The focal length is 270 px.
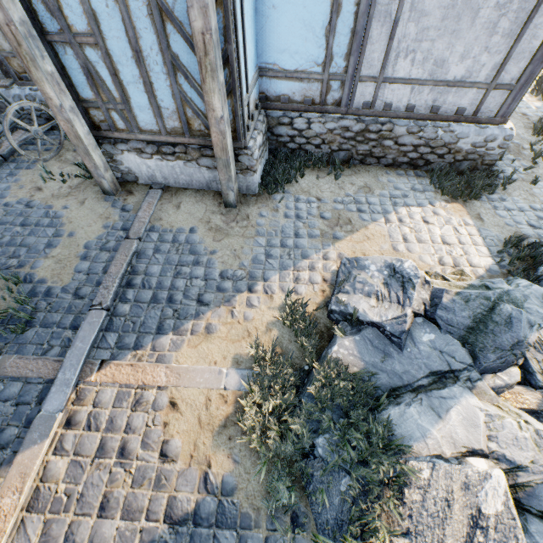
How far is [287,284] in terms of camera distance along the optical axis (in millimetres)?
4449

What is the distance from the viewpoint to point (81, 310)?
418 centimetres

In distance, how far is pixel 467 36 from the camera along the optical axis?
4.48 m

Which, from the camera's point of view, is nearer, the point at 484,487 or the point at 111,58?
the point at 484,487

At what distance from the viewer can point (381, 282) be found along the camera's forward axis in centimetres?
394

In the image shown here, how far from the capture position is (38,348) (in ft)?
12.6

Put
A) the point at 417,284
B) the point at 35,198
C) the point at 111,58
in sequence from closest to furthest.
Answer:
the point at 417,284
the point at 111,58
the point at 35,198

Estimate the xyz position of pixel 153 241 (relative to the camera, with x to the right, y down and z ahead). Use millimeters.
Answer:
(-2162, -554, 4996)

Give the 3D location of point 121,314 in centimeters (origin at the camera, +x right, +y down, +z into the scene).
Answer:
(-229, 65, 414)

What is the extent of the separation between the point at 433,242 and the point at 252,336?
3.72 meters

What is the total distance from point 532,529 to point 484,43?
6643mm

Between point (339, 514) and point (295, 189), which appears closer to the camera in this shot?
point (339, 514)

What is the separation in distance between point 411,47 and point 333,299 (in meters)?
4.59

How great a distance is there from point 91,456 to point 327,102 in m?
6.91

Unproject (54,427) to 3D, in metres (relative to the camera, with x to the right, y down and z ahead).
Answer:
(-2.59, 1.86, 3.24)

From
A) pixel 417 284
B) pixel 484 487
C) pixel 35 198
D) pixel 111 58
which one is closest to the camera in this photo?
pixel 484 487

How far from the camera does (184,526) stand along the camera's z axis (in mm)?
2768

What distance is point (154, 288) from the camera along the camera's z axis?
14.5 ft

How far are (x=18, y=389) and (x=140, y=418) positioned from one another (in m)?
1.72

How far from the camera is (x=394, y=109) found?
550 cm

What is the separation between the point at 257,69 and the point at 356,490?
675 centimetres

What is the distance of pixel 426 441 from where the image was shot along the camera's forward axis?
2.94m

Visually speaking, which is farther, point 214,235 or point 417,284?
point 214,235
